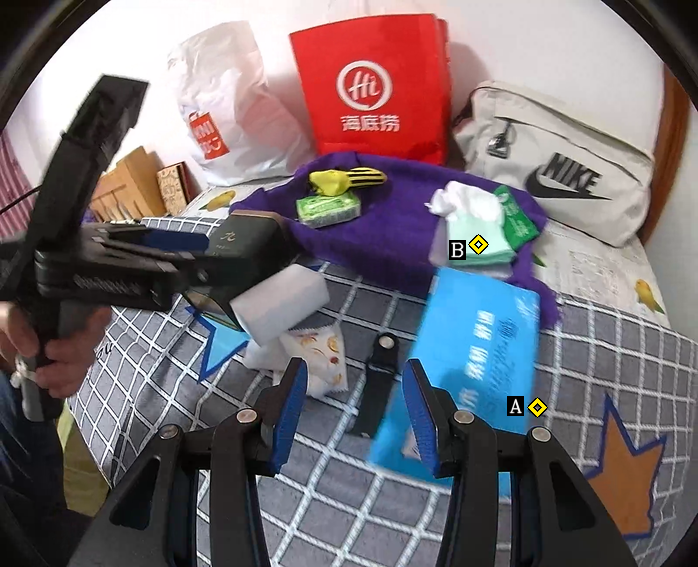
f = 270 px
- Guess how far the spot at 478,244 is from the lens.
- approximately 25.6 centimetres
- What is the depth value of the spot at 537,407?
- approximately 17.3 centimetres
